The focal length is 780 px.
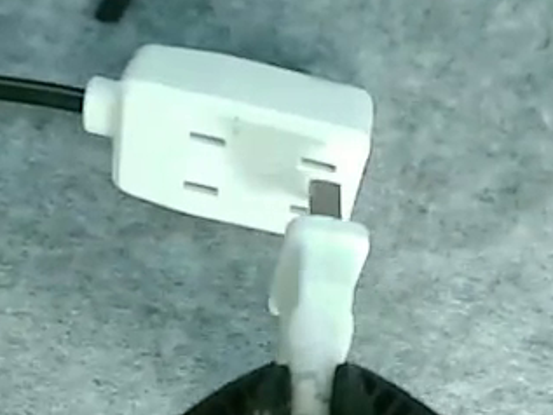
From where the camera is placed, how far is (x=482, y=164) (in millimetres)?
172

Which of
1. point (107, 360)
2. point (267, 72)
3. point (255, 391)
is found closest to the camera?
point (255, 391)

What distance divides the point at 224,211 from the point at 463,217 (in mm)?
56

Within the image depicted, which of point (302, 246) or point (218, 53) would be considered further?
point (218, 53)

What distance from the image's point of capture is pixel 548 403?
0.705 ft

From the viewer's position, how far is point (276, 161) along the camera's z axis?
0.512ft

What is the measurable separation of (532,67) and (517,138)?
0.055ft

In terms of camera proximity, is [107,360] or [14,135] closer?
[14,135]

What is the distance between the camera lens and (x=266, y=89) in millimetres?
156

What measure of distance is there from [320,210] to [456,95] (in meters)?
0.040

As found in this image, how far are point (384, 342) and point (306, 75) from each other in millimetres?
82

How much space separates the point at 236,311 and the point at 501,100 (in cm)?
8.8

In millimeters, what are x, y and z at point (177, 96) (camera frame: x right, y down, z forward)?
(-18, -21, 152)

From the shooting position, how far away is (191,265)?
19.9cm

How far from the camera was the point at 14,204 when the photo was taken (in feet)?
0.634

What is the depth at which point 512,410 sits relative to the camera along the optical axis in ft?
0.714

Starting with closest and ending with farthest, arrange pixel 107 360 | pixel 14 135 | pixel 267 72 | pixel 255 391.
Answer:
pixel 255 391 < pixel 267 72 < pixel 14 135 < pixel 107 360

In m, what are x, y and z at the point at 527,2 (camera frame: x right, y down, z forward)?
(0.048, -0.040, 0.149)

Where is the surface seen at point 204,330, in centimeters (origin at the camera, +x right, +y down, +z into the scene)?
(-1.9, 3.3, 21.2)

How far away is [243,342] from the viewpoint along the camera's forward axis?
0.213 meters

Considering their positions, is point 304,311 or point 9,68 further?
point 9,68

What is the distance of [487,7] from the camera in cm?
15.1
